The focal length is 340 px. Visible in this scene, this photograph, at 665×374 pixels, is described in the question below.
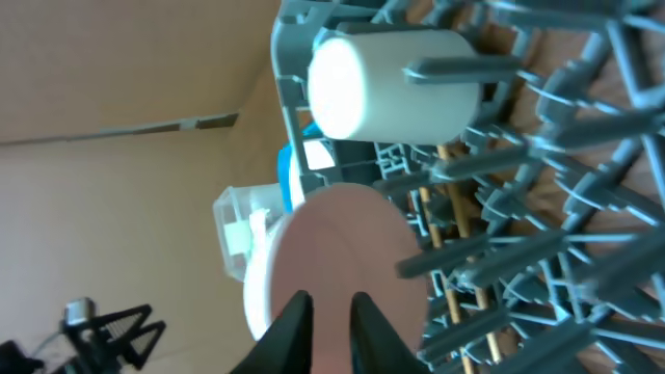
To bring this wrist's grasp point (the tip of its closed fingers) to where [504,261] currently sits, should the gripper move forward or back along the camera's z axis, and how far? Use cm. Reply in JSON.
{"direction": "forward", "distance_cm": 7.6}

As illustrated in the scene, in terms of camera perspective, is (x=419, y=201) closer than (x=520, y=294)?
No

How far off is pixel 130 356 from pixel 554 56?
66.3cm

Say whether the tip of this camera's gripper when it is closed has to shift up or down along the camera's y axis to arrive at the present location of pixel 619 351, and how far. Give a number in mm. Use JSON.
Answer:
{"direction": "down", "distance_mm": 53}

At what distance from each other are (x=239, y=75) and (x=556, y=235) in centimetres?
67.6

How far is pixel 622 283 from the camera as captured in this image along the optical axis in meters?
0.118

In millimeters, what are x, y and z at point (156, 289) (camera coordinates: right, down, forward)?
(-510, 305, 987)

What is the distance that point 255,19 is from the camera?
20.09 inches

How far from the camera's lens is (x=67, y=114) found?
29.17 inches

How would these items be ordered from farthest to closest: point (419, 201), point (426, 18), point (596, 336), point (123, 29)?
point (123, 29) → point (419, 201) → point (426, 18) → point (596, 336)

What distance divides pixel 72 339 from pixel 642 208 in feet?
2.122

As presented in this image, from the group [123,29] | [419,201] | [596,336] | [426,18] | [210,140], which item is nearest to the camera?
[596,336]

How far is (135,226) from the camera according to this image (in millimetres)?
990

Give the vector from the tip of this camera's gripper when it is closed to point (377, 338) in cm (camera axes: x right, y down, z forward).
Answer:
(1.0, -0.5, -2.9)

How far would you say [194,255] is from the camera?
1048mm

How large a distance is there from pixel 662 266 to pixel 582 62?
3.98 inches

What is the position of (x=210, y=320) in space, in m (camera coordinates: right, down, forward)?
(-0.367, 0.416, 1.034)

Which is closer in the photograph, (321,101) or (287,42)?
(321,101)

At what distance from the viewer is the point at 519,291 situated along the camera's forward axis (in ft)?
0.717

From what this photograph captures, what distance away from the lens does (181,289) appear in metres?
1.015

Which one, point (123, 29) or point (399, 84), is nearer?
point (399, 84)

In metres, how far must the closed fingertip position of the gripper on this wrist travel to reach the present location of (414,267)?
0.122

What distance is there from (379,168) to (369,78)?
0.177 meters

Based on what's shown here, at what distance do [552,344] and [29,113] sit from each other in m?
0.930

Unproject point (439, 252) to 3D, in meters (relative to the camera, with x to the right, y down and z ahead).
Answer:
(0.072, 0.044, 0.221)

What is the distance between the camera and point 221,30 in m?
0.521

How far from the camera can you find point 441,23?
246 mm
